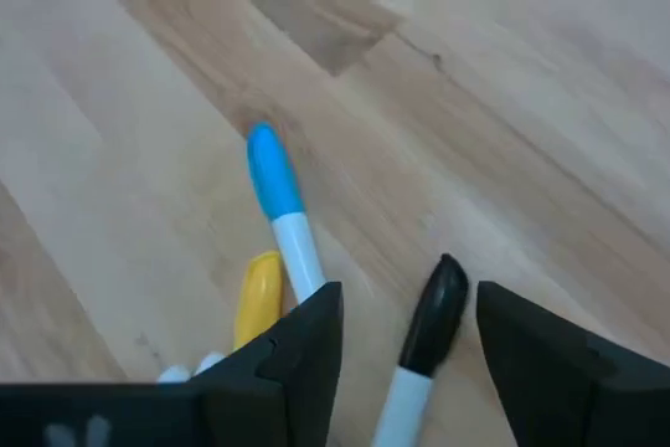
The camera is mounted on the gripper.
Q: If the wrist camera were rolled a full turn about its viewing axis before the shot, which side of the blue cap at (274,181) would the black cap at (442,299) appear on, right or left?
A: Right
Q: With a dark bar growing down from the image's top, would the black cap at (442,299) stay uncovered longer than the blue cap at (274,181)?
A: Yes
Q: Turned upside down, would this picture show the blue cap at (274,181) on the gripper's left?
A: No
Q: Which half of the picture would contain the black cap at (442,299), right or left, after a flip that keeps the left and right edges where they are?
A: Right
